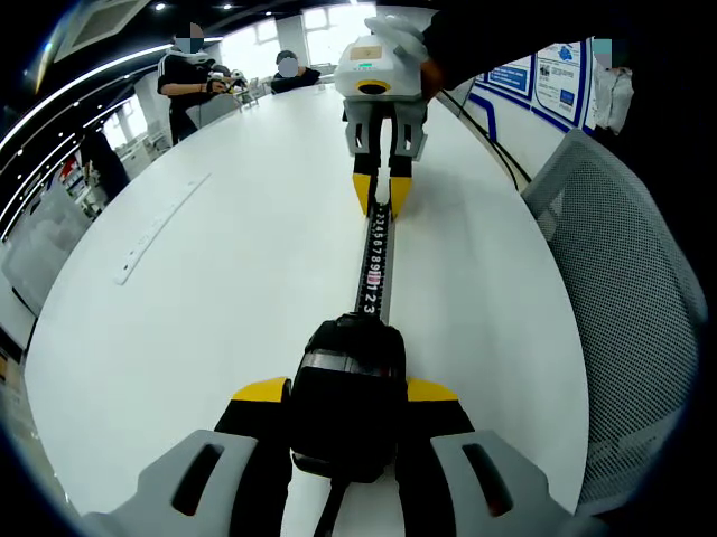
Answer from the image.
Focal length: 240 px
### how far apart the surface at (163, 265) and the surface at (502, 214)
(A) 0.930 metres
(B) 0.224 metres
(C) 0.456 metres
C

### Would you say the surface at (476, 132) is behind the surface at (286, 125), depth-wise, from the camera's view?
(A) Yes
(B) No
A

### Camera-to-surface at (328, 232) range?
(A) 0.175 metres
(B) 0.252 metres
B

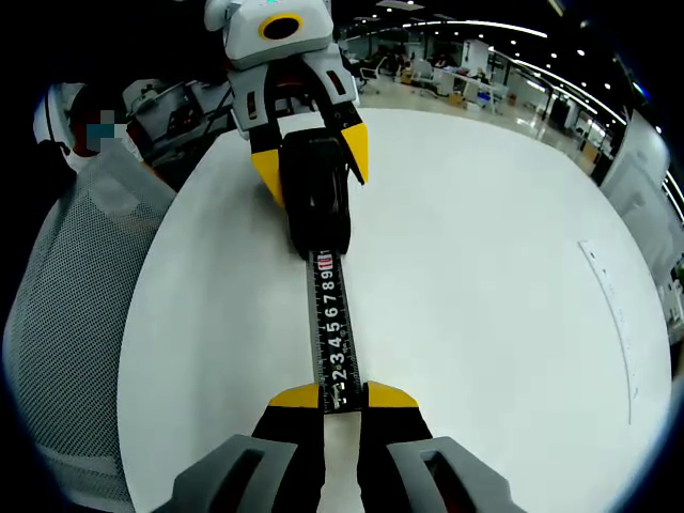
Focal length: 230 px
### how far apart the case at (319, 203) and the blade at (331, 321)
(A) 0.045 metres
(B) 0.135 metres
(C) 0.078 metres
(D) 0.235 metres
C

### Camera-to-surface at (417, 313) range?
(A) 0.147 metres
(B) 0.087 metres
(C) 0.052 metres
A

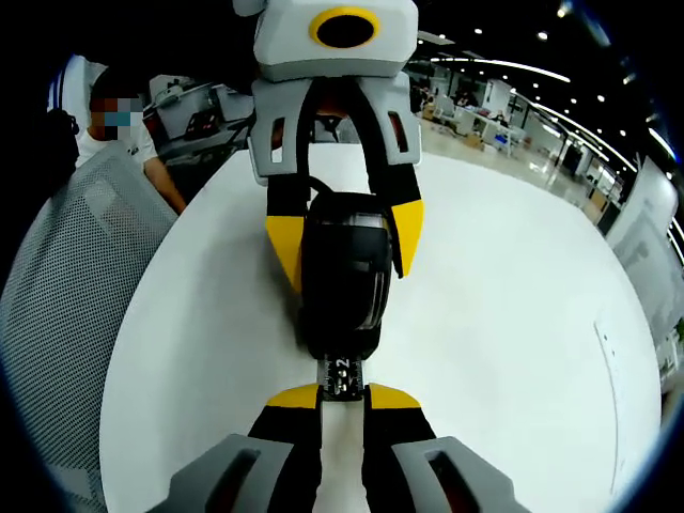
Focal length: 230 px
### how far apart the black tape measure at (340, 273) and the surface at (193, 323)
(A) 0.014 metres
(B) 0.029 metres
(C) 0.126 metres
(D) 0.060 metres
C

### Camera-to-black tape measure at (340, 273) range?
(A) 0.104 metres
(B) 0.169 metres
A

